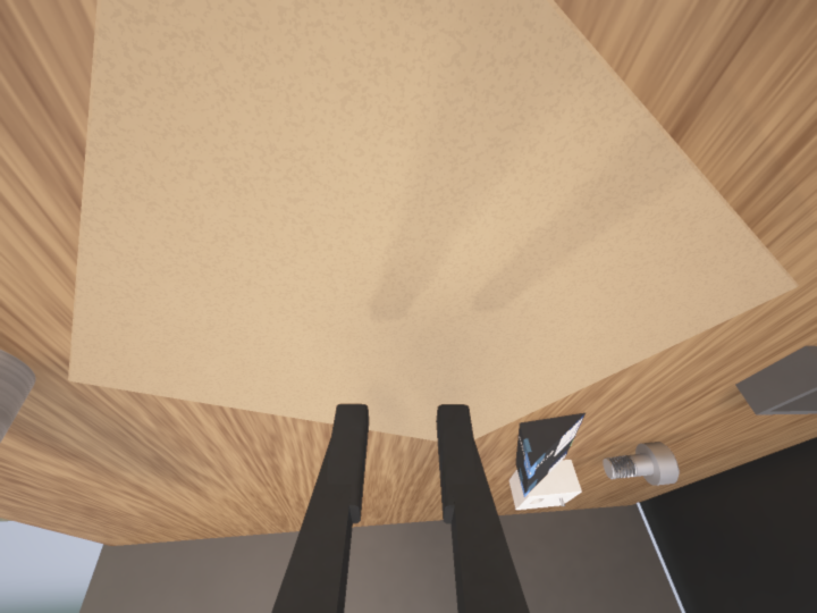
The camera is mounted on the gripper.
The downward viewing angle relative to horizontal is 38 deg.
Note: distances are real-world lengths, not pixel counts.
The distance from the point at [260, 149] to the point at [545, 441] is 28.2 cm.
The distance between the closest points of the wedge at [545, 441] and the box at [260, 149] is 5.4 cm.
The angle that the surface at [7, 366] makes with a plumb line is 0 deg.
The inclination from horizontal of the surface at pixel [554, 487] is 89 deg.
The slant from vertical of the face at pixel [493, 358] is 90 deg.
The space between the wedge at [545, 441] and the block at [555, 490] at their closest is 0.8 cm.
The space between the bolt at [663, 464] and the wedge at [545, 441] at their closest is 3.4 cm.
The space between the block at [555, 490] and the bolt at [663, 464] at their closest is 3.0 cm.
